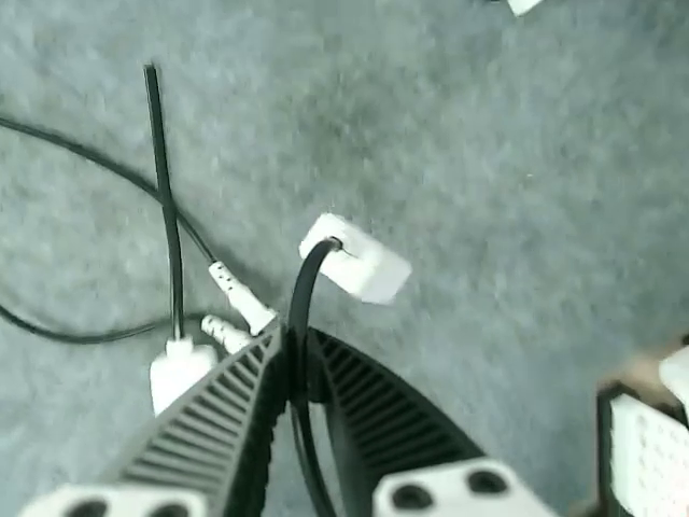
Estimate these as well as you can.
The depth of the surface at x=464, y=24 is 21.6 cm.
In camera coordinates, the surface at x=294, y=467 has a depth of 23.5 cm.
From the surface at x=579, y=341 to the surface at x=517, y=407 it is 4.4 cm.
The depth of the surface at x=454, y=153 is 22.5 cm.
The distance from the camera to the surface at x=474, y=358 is 23.9 cm.
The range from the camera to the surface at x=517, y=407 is 24.3 cm.
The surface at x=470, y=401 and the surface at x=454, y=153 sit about 12.0 cm from each other.
